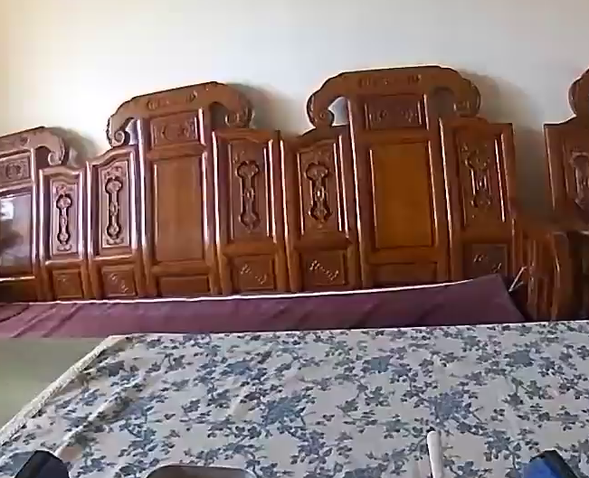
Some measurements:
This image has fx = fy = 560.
### Less than 1 metre from the camera: is that where the surface at (x=509, y=248) is?
A: Yes B: No
B

### Looking at this photo, is the surface at (x=453, y=169) farther from the camera than the surface at (x=14, y=68)?
A: No B: Yes
A

### For this image, is the surface at (x=167, y=168) less than 3 metres away from the camera?
A: No B: Yes
B

### What's the distance to the surface at (x=61, y=453) from the camera position?
A: 0.41 metres B: 0.67 metres
B

### Depth reading at the surface at (x=10, y=82)?
A: 3.35 metres B: 1.94 metres C: 1.12 metres
B

### please estimate depth for the surface at (x=447, y=174)
A: 1.59 metres B: 1.01 metres
A

### Checking: how far is the surface at (x=167, y=168) from the surface at (x=453, y=169)?
A: 1.45 metres B: 0.91 metres C: 0.56 metres
B

